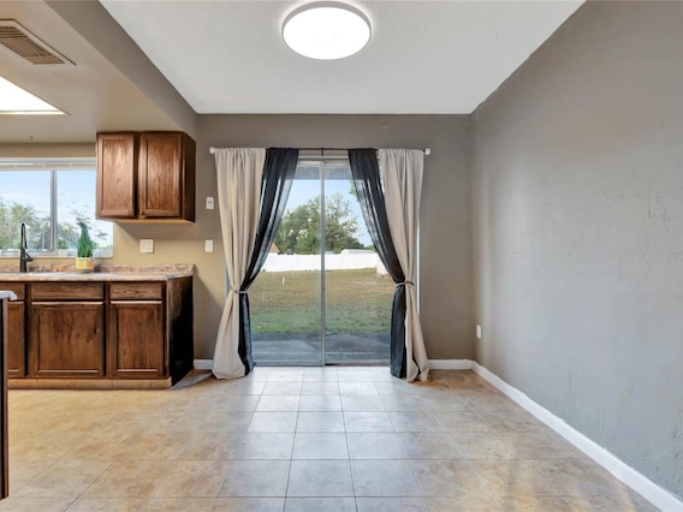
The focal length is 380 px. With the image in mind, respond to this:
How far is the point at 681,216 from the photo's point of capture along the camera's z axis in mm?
1620

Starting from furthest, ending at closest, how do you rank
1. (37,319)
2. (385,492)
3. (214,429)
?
(37,319) > (214,429) > (385,492)

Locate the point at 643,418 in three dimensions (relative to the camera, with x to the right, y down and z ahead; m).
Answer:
(1.39, 0.75, 1.80)

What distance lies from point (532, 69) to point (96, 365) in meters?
3.97

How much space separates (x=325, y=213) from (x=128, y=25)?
2.13 meters

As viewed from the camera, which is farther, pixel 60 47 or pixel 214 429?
pixel 214 429

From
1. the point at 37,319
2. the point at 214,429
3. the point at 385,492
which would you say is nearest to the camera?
the point at 385,492

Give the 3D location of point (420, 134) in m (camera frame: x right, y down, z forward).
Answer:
(0.76, -1.18, 3.70)

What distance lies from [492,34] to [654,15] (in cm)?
87

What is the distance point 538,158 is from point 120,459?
312 cm

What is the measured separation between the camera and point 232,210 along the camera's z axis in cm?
347

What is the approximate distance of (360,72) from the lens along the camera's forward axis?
9.23 ft

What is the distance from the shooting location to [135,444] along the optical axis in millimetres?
2164

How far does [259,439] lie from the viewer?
2247 millimetres

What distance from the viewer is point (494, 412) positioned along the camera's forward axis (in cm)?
268

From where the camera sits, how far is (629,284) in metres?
1.87

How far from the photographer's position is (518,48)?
257 centimetres

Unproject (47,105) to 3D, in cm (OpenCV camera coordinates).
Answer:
(-229, -118, 284)

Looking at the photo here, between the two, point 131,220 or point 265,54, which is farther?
point 131,220

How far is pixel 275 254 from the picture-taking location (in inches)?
146

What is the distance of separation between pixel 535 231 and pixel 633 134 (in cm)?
88

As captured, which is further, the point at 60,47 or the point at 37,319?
the point at 37,319

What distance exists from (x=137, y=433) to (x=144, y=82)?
2311 mm
